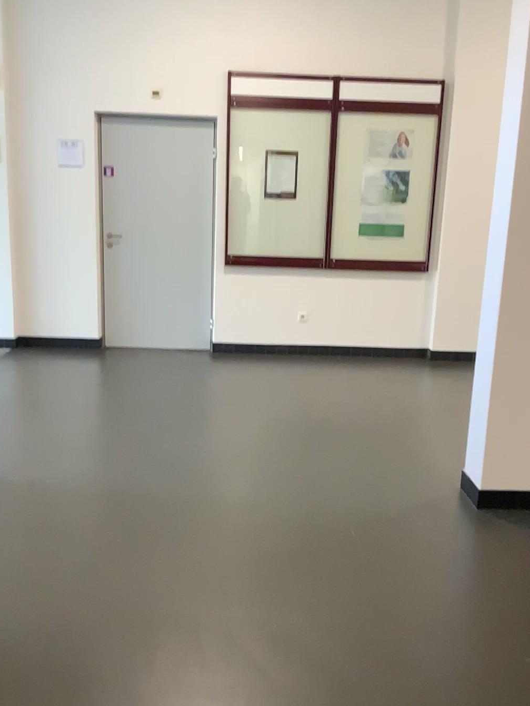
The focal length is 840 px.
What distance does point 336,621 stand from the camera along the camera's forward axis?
9.31 feet

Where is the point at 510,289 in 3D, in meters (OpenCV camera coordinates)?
(1.10, -0.28, 3.78)

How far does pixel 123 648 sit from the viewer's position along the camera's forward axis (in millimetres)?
2610

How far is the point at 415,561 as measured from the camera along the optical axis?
3.34 metres

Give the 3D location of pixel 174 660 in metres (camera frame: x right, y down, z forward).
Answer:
(-0.28, 0.95, 2.56)

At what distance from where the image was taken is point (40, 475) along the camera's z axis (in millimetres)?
4203

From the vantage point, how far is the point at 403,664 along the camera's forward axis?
8.46ft

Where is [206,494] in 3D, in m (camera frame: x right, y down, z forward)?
(-0.28, 0.68, 4.00)

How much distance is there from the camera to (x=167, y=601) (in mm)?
2932

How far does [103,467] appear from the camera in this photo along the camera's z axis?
4353mm

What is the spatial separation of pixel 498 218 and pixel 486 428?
963mm

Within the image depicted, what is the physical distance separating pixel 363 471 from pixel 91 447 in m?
1.51

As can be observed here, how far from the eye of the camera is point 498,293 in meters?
3.81

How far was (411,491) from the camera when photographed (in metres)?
4.14
